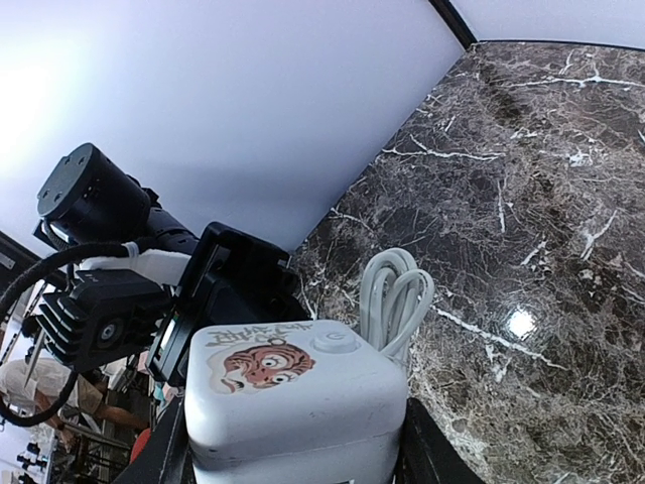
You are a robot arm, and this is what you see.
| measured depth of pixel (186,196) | 64 cm |
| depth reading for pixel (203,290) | 17 cm |
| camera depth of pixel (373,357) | 9 cm |
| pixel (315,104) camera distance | 65 cm |
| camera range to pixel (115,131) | 55 cm |
